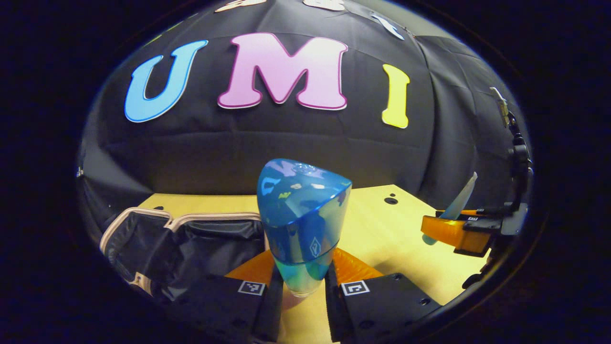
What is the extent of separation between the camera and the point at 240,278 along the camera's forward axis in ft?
0.23

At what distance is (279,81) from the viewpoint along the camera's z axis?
1.109 feet

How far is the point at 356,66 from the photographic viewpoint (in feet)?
1.18

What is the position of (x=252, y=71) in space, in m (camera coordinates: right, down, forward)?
(-0.150, -0.315, 0.303)

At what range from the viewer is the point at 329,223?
0.200 feet

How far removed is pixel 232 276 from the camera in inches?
2.73

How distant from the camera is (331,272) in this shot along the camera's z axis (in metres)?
0.08

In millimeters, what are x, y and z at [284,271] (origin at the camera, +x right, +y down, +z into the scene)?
(-14, 64, 73)

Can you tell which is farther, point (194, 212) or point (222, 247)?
point (194, 212)

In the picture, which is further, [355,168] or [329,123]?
[355,168]

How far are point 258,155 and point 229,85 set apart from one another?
25.2cm

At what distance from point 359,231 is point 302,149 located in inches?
12.07

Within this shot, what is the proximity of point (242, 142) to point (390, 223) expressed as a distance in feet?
1.64

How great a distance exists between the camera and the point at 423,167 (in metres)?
0.64

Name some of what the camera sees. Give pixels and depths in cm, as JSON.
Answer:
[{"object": "light wooden table", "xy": [382, 224], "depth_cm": 37.9}, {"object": "upright blue bottle", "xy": [302, 217], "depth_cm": 5.3}]

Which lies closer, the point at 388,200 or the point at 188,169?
the point at 188,169

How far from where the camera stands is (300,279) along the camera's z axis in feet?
0.25

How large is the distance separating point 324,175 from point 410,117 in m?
0.65
